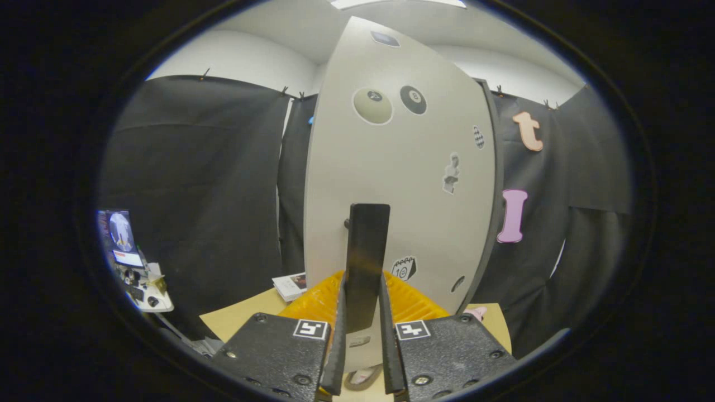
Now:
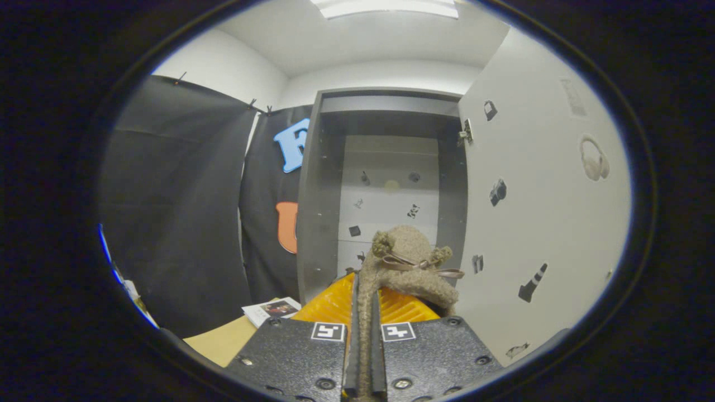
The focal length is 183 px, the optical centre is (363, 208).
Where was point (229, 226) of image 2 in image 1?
[266, 204]
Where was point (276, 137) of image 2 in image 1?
[310, 120]
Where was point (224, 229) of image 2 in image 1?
[262, 206]
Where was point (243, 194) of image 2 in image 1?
[281, 174]
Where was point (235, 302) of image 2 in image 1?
[265, 275]
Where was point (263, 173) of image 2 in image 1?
[299, 154]
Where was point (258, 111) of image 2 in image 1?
[291, 98]
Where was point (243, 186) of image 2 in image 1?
[281, 167]
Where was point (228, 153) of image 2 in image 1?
[265, 137]
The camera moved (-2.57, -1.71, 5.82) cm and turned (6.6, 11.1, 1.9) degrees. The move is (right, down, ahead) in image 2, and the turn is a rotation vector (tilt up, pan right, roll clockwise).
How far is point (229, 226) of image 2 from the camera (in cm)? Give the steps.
Match in image 1: (266, 204)
Lens distortion: too large to triangulate
Estimated depth ≈ 84.5 cm
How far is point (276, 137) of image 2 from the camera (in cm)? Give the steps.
Match in image 1: (310, 120)
Lens distortion: too large to triangulate
Estimated depth ≈ 94.9 cm
